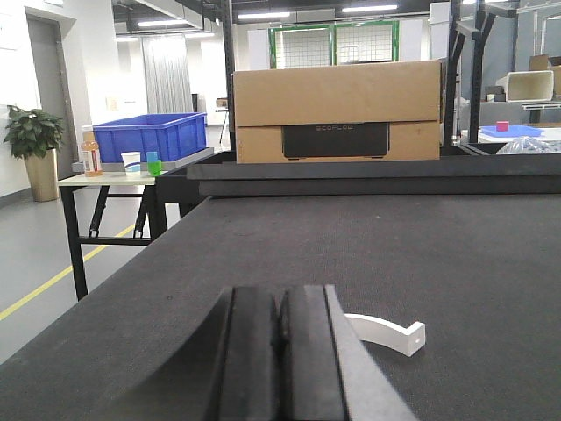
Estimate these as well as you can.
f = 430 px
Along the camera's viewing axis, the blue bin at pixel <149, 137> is 156 centimeters out.
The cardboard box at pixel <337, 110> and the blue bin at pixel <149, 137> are 80 centimeters apart.
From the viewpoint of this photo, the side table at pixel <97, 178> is 163 centimeters away.
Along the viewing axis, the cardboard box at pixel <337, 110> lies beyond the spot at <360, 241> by 32 centimeters.
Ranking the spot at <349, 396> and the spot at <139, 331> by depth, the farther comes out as the spot at <139, 331>.
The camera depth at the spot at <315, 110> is 104 centimeters.
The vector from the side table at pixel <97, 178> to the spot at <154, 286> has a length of 116 centimeters.
